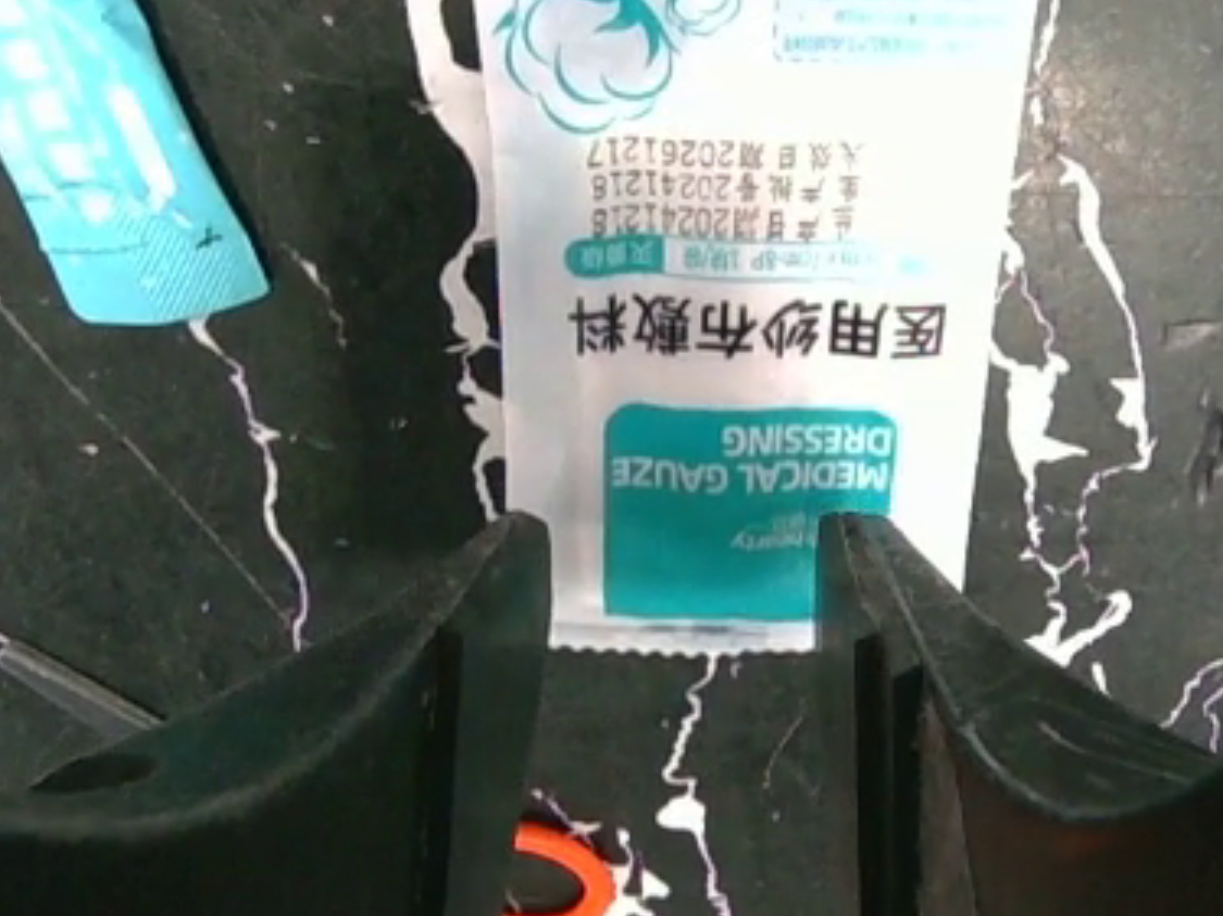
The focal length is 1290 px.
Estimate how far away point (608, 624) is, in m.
0.169
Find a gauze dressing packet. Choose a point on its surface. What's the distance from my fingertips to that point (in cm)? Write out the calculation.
Where the fingertips would meet: pixel (679, 535), depth ≈ 14.9 cm
Gauze dressing packet: pixel (754, 249), depth ≈ 14.5 cm
Forward = object depth - fingertip depth = 14.5 - 14.9 = -0.4 cm
Right of the fingertips ≈ 0.9 cm
Down from the fingertips ≈ -3.3 cm
Straight-line distance = √(forward² + right² + down²) = √((-0.4)² + 0.9² + (-3.3)²) = 3.4 cm
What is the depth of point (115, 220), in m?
0.136
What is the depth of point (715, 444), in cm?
15.7
